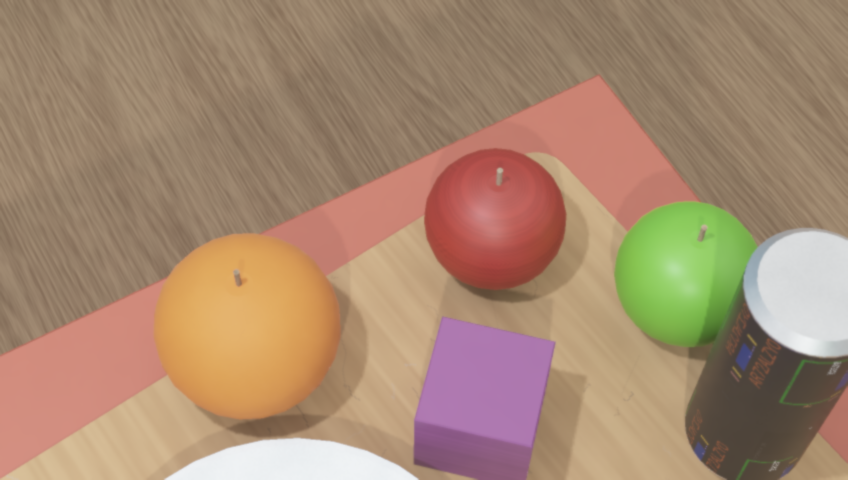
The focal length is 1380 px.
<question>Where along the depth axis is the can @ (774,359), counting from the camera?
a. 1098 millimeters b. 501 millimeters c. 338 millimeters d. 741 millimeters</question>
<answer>b</answer>
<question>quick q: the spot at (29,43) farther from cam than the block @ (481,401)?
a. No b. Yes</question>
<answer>b</answer>
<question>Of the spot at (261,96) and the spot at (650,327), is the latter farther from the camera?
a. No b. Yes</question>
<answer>a</answer>
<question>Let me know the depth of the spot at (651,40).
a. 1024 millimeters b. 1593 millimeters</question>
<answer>b</answer>
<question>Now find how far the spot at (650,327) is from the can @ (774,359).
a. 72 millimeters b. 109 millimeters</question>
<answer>b</answer>
